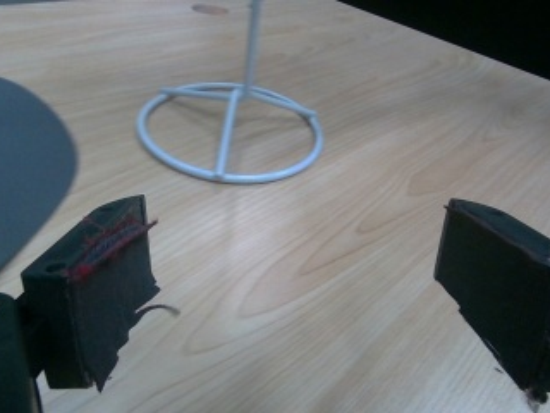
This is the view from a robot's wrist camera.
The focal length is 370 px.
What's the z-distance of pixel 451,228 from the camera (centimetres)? 9.5 cm
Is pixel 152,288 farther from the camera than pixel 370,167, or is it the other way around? pixel 370,167
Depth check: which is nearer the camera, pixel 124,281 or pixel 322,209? pixel 124,281
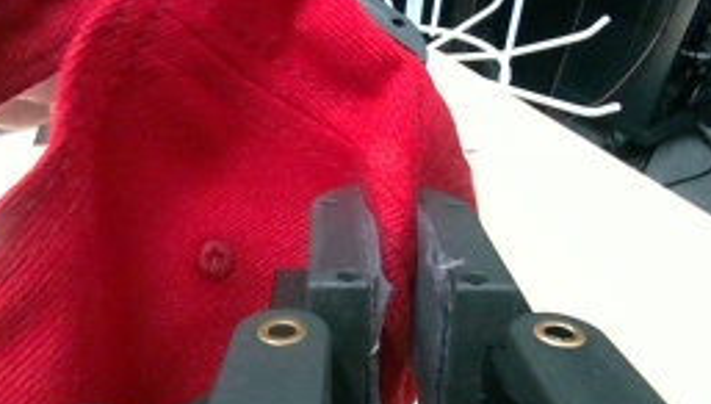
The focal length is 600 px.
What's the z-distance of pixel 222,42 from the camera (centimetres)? 11.3 cm
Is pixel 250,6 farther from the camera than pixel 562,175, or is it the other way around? pixel 562,175
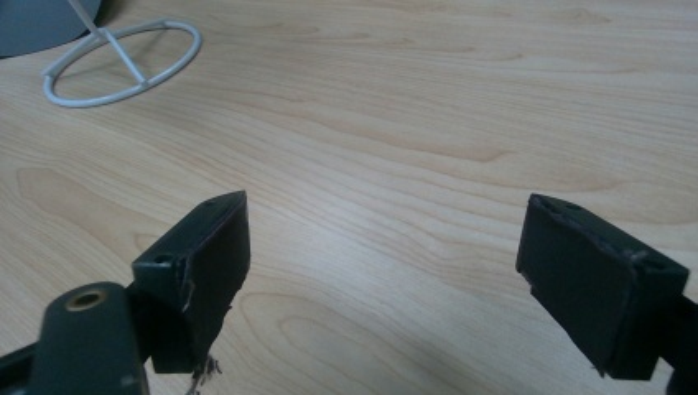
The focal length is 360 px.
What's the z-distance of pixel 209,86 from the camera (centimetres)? 27.2 cm
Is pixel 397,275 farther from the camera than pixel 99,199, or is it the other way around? pixel 99,199
